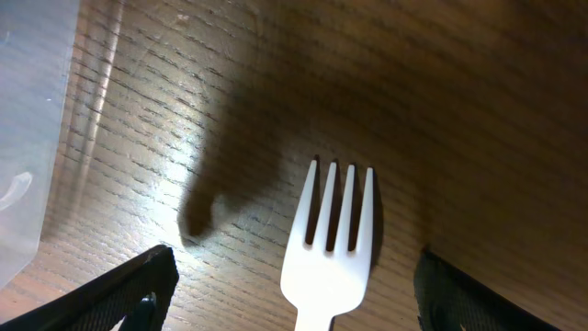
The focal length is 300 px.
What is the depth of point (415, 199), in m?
0.09
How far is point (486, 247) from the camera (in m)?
0.09
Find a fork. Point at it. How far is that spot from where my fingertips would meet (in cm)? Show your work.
Where the fingertips would meet: at (290, 274), depth ≈ 9.5 cm
Fork: at (323, 283), depth ≈ 8.8 cm
Ahead = object depth - fingertip depth = 8.8 - 9.5 = -0.7 cm
Right of the fingertips ≈ 1.0 cm
Down from the fingertips ≈ 0.0 cm
Distance = √(ahead² + right² + down²) = √((-0.7)² + 1.0² + 0.0²) = 1.2 cm
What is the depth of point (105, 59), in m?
0.08
